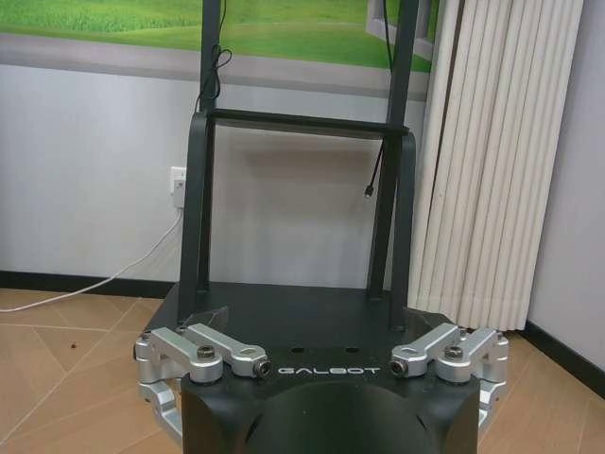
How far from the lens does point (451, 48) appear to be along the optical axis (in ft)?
3.20

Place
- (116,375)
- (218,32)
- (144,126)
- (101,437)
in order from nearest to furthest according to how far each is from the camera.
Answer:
1. (101,437)
2. (116,375)
3. (218,32)
4. (144,126)

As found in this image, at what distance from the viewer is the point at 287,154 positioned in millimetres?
1149

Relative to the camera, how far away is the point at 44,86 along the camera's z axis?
42.41 inches

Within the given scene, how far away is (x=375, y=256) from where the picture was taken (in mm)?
1112

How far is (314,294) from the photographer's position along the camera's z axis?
113.5 cm

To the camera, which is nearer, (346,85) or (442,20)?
(442,20)

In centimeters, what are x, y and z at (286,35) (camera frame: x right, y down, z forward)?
(-3.2, -57.0, 107.9)

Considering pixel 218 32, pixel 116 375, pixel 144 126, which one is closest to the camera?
pixel 116 375

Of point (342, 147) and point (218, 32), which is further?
point (342, 147)

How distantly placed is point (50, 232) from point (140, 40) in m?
0.65

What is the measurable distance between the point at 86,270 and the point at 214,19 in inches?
33.90

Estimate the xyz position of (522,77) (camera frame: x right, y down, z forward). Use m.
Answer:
(0.605, -0.412, 0.989)

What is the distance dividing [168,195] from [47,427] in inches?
26.95

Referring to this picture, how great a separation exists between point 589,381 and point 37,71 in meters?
1.71

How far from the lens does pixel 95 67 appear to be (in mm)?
1073

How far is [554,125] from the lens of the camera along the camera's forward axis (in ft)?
3.34

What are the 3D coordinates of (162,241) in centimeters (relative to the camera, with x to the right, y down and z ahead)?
(-43.5, 3.7, 118.8)

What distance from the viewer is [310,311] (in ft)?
3.33

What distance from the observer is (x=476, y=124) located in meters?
1.01

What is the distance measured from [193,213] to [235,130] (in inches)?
14.33

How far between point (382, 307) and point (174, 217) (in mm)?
696

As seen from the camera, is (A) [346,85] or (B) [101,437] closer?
(B) [101,437]
